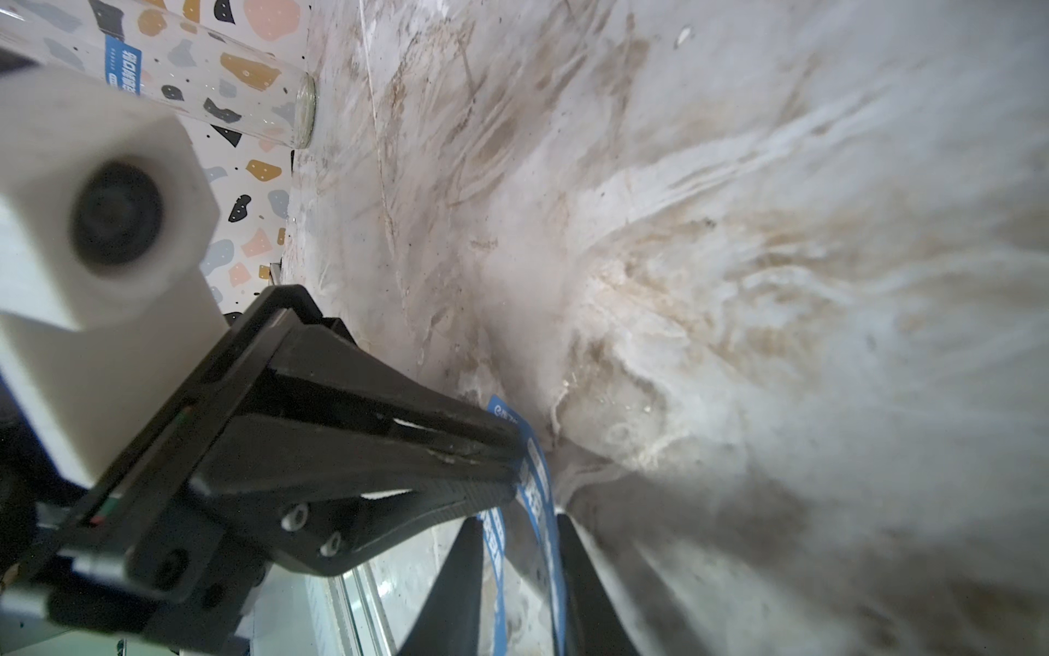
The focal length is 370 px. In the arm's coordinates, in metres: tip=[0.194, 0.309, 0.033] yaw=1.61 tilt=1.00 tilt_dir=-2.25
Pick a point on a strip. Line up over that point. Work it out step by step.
Strip: pixel (536, 488)
Going straight down, the gripper lands at: (568, 517)
Gap right in the picture ≈ -0.012 m
Gap up in the picture ≈ 0.005 m
Picture right, in the arm's axes = (cos(yaw), sin(yaw)) = (cos(1.61), sin(1.61)) = (-0.039, 0.999)
Picture up, in the arm's axes = (-sin(yaw), cos(yaw)) = (-0.999, -0.039)
Move = gap right × picture right + gap up × picture up = -0.012 × (-0.039, 0.999) + 0.005 × (-0.999, -0.039) = (-0.005, -0.012) m
Goal = tip + move = (0.194, 0.309) + (-0.005, -0.012) = (0.189, 0.297) m
Distance to move = √((-0.005)² + (-0.012)²) = 0.013 m
Lined up already (within 0.02 m)? 0.013 < 0.02, so yes
